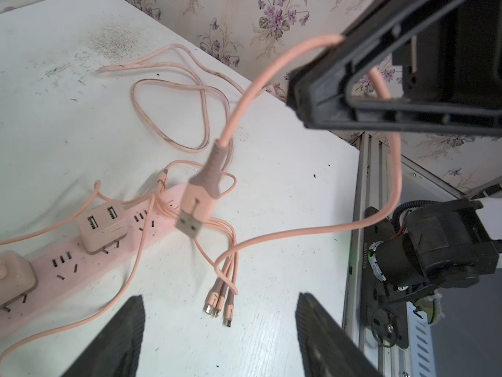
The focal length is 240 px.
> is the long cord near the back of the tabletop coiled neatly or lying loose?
lying loose in loops
> I need to know whether the pink power strip seen at 56,274 is less than 50 cm from the hand's fingertips.
Yep.
> distance camera the point seen at 101,228
A rough figure will do.
~22 cm.
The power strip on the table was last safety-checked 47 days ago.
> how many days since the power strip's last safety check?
It was last safety-checked 47 days ago.
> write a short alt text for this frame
Pink cables and a power strip lie on a white tabletop, with black robot parts in view.
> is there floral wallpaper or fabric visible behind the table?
Yes, a floral pattern shows past the table edge.
